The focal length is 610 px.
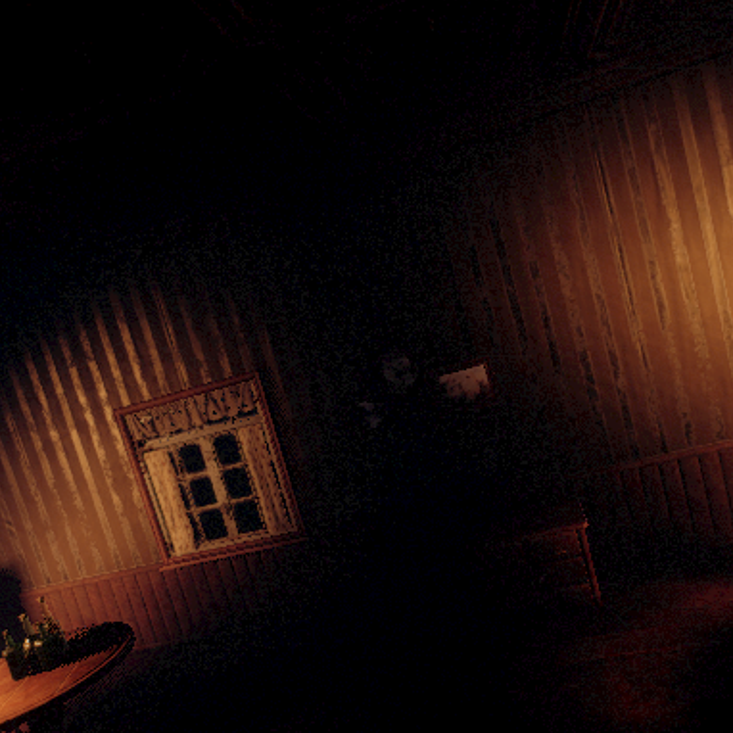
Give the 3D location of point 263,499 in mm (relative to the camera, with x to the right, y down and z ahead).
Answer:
(-962, 1283, 5761)

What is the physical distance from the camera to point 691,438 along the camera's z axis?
4.94 meters

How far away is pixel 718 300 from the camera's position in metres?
4.82

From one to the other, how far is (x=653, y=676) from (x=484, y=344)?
110 inches

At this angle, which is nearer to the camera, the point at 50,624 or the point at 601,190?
the point at 50,624

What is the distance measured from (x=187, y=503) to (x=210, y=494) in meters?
0.85

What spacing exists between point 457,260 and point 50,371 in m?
4.11

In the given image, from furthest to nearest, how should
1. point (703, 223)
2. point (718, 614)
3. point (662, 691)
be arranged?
point (703, 223) > point (718, 614) > point (662, 691)

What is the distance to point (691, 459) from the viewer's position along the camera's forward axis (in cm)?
492

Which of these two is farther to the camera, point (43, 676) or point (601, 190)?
point (601, 190)

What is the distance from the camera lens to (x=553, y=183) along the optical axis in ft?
16.5

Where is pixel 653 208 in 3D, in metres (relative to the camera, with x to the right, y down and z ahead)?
(2.27, -1.22, 4.88)

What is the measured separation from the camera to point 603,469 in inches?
201

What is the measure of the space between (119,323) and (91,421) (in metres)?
1.04

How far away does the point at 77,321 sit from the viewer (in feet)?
20.0

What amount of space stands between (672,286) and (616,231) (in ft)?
2.06

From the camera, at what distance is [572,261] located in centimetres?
504

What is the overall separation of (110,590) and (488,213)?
5.21 m

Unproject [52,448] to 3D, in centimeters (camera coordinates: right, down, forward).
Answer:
(-316, 85, 628)

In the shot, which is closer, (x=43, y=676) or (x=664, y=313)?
(x=43, y=676)

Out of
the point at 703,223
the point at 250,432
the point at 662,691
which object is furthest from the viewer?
the point at 250,432

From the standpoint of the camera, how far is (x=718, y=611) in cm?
401

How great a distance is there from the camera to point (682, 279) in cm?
487
